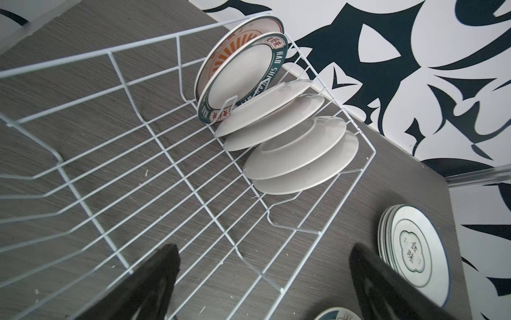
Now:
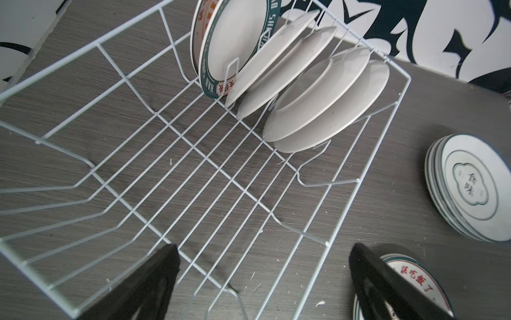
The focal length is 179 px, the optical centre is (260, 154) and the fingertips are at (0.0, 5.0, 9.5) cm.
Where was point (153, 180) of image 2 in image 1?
[123, 188]
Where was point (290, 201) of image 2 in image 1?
[256, 237]
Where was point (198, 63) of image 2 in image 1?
[200, 92]
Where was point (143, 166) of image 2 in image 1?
[116, 171]
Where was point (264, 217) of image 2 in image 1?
[228, 249]
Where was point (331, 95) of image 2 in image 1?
[311, 153]
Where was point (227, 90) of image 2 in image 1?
[219, 118]
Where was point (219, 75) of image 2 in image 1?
[216, 104]
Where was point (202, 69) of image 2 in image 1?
[203, 98]
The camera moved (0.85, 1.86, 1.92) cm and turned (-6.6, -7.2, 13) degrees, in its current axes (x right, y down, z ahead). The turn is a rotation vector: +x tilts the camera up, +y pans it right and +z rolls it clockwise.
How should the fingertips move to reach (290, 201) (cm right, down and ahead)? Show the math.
Match in image 1: (256, 237)
Lens distortion: small
With the camera's turn undone = (256, 237) rotated by (6.6, 7.2, -13) degrees = (294, 210)
Parallax in y = 210 - 201 = 9 px, too small to triangulate
Depth by eye ≈ 30.4 cm
Right of the camera ≈ 5.2 cm
Down from the camera ≈ 7.5 cm
From the fingertips = (right, down, depth) - fingertips = (5.2, 7.5, 30.4) - (0.0, 5.0, 9.5) = (5.2, 2.5, 20.9) cm
Would closing now pinch that exact spot? no
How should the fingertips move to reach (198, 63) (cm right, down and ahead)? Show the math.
Match in image 1: (200, 92)
Lens distortion: small
With the camera's turn undone = (200, 92) rotated by (6.6, 7.2, -13) degrees = (207, 84)
Parallax in y = 84 - 63 = 21 px
Pixels from centre = 84 - 154 = -70 px
Depth = (focal length × move down - pixels from centre × move ahead) / parallax = (179 × 1.86 - (-70) × 1.92) / 21 = (332.94 - (-134.4)) / 21 = 467.34 / 21 = 22.3 cm
Right of the camera ≈ -7.8 cm
Down from the camera ≈ -10.5 cm
From the fingertips = (right, down, depth) - fingertips = (-7.8, -10.5, 22.3) - (0.0, 5.0, 9.5) = (-7.8, -15.5, 12.8) cm
Would closing now pinch that exact spot? no
